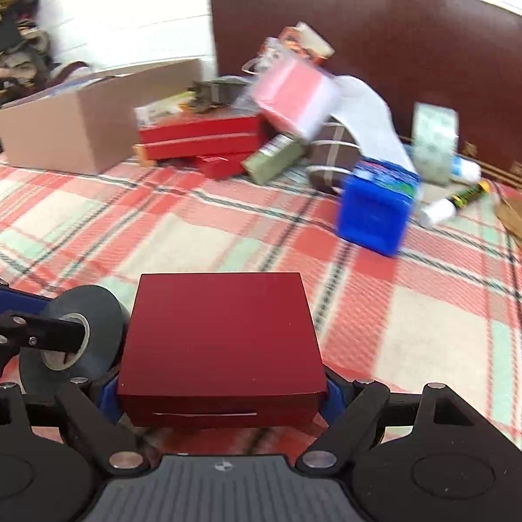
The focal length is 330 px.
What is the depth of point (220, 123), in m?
0.310
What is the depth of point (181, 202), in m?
0.308
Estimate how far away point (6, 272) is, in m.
0.268
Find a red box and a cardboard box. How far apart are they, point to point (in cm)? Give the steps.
Red box: at (222, 348), depth ≈ 11.9 cm
Cardboard box: at (74, 128), depth ≈ 35.0 cm
Gap across the image ≈ 28.8 cm
Depth gap = 35.0 - 11.9 = 23.1 cm
Distance = √(gap across the image² + depth gap²) = √(28.8² + 23.1²) = 36.9 cm
